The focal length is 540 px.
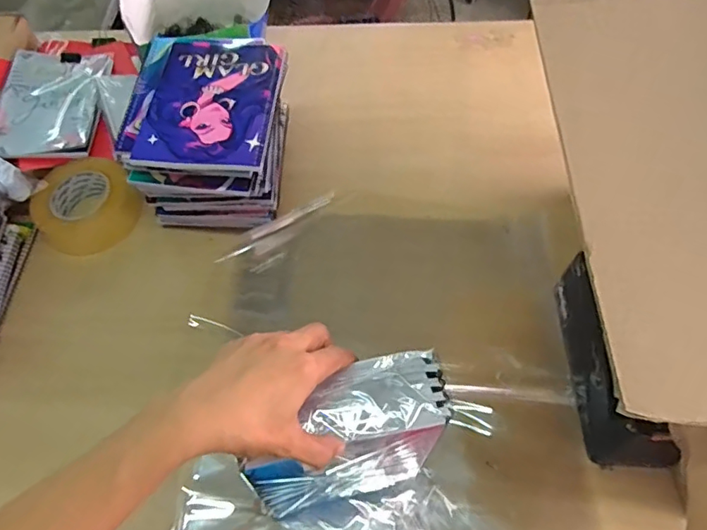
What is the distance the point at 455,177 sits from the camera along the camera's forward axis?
2.628 feet

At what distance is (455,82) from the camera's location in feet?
2.961

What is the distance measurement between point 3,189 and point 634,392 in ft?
2.442

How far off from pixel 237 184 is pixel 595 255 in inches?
15.56

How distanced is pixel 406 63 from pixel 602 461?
675 millimetres

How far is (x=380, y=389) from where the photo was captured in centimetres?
39.7

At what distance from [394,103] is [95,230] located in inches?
20.04

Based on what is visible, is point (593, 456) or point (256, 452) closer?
point (256, 452)

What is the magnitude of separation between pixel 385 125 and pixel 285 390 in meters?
0.615

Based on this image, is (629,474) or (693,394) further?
(629,474)

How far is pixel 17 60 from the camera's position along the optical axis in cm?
85.9

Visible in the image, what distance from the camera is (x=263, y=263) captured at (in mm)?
729

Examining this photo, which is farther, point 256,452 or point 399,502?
point 399,502

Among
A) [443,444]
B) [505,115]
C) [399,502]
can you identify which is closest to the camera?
[399,502]

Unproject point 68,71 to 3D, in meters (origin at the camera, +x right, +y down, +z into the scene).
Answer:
(-0.488, -0.331, 0.862)

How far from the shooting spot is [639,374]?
325mm

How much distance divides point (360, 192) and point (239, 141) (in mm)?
232

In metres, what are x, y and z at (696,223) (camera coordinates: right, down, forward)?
(0.224, -0.028, 0.377)

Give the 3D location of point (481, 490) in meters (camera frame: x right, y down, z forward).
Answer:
(0.149, 0.268, 0.662)

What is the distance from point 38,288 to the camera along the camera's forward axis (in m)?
0.684

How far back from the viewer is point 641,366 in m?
0.328

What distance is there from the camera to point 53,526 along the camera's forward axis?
0.279 metres

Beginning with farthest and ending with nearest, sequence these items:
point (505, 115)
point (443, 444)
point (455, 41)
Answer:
point (455, 41) → point (505, 115) → point (443, 444)
